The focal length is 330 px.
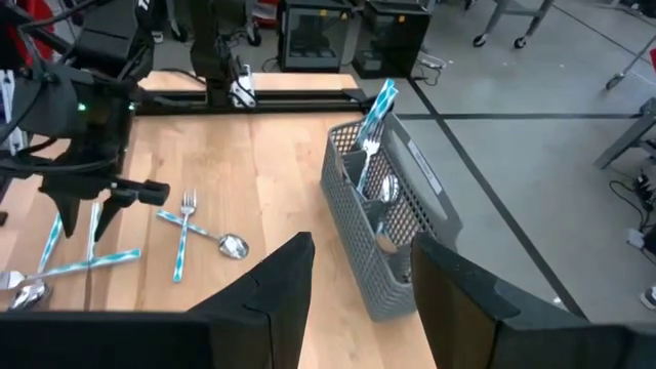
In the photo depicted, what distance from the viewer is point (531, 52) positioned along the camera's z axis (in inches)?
145.61

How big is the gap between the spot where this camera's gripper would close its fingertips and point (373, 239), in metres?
0.36

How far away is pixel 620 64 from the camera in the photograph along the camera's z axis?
3.87 metres

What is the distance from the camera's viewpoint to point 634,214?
6.868ft

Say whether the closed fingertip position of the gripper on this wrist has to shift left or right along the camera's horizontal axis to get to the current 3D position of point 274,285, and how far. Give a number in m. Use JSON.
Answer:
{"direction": "left", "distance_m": 0.022}

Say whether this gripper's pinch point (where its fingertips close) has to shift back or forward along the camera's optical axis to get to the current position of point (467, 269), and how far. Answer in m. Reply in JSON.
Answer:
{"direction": "back", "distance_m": 0.031}

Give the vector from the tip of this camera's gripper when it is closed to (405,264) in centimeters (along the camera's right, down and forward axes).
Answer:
(10.5, 10.1, 39.9)

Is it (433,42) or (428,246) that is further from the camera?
(433,42)

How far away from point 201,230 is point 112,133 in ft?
0.74

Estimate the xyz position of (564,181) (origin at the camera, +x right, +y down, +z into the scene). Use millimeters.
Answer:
(1573, -33, 2215)

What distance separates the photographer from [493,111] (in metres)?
2.71

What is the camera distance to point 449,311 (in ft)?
0.25

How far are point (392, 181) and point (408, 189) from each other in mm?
36

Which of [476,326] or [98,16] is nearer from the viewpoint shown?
[476,326]

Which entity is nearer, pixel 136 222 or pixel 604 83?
pixel 136 222

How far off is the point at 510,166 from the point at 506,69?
159.2 centimetres

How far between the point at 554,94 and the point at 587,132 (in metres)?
0.56

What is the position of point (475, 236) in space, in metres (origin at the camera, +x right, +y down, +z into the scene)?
(0.771, 0.263, 1.763)

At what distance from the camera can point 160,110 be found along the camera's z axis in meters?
0.75

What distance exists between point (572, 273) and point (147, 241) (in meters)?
1.96

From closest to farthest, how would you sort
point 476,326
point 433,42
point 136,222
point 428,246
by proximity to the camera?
point 476,326 < point 428,246 < point 136,222 < point 433,42

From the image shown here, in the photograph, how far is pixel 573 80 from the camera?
11.063 ft

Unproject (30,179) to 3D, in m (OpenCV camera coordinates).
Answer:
(-0.536, -0.012, 0.588)

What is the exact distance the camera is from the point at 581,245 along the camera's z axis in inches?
72.11

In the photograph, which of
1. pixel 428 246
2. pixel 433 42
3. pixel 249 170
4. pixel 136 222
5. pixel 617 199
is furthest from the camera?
pixel 433 42

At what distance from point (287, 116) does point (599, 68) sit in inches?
173.20

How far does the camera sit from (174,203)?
23.82 inches
